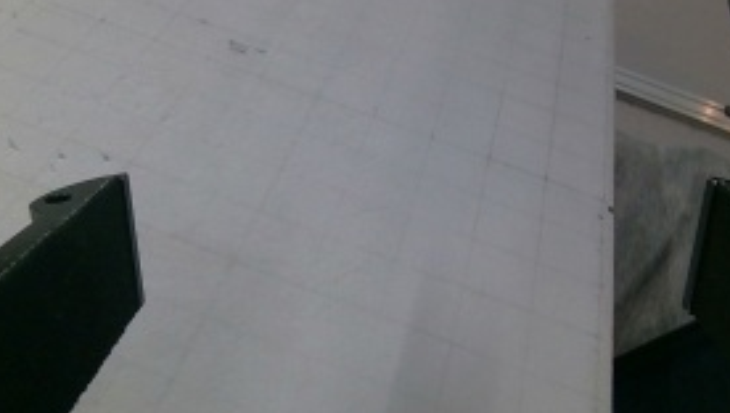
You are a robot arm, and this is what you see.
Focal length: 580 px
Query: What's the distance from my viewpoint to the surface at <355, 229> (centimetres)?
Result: 19.6 centimetres.
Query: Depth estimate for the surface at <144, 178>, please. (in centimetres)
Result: 19.1 centimetres.
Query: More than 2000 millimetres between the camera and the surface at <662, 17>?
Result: No.
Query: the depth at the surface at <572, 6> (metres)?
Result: 0.300 metres.
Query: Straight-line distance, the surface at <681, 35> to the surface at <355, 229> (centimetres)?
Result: 128.2 centimetres.
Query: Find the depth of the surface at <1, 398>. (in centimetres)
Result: 6.2 centimetres.
